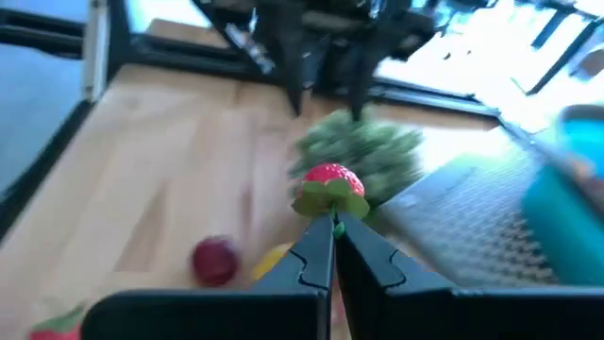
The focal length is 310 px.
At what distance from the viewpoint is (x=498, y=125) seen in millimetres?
635

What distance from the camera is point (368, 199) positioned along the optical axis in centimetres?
25.2

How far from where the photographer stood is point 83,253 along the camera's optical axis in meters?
0.29

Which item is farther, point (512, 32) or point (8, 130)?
point (512, 32)

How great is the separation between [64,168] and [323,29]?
0.33 meters

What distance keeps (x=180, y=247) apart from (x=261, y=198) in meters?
0.11

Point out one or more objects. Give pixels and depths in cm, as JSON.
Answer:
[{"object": "strawberry", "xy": [329, 189], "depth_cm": 11.1}]

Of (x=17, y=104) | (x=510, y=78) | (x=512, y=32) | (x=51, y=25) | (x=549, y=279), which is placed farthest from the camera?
(x=512, y=32)

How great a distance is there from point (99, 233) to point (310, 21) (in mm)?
285

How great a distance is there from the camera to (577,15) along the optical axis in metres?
2.18

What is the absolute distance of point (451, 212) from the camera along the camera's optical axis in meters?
0.24

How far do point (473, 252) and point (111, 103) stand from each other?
47.7 cm

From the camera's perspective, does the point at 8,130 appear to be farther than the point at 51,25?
No

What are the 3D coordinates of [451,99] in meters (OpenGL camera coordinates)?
(0.310, 0.151, -0.653)

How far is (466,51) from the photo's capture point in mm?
3199

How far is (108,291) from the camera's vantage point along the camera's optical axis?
0.889 feet

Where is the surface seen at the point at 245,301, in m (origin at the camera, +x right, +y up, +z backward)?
(-0.007, -0.015, -0.034)

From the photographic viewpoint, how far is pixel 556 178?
0.21m
